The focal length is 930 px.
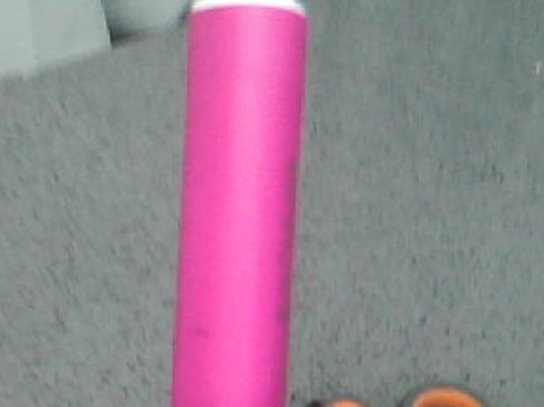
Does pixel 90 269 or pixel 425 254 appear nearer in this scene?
pixel 90 269

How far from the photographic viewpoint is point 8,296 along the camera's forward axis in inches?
15.59

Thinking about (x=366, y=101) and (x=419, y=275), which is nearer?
(x=419, y=275)

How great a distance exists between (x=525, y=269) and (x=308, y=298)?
10.5 centimetres

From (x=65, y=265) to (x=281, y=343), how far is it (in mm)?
320

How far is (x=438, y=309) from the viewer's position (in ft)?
1.360

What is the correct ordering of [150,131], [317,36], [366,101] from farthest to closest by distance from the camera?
[317,36]
[366,101]
[150,131]

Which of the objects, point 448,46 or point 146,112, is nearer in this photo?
point 146,112

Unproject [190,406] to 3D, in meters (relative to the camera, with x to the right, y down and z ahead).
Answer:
(-0.009, 0.023, 0.104)

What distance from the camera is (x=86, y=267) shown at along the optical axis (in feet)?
1.353

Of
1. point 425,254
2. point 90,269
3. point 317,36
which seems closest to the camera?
point 90,269

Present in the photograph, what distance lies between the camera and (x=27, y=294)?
0.397 m

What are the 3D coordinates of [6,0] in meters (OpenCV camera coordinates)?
(-0.140, -0.107, 0.490)

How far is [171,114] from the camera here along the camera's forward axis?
504mm

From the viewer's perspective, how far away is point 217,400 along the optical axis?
103 millimetres

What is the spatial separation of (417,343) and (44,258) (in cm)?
16.8

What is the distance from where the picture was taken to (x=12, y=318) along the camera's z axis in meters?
0.386

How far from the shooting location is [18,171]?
45.7 centimetres

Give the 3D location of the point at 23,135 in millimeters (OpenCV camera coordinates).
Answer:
(-128, -35, 479)

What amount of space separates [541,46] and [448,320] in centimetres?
25.0

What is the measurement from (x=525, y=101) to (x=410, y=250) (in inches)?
5.97

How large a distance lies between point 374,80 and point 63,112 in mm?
180

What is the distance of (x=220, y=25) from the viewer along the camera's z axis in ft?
0.342
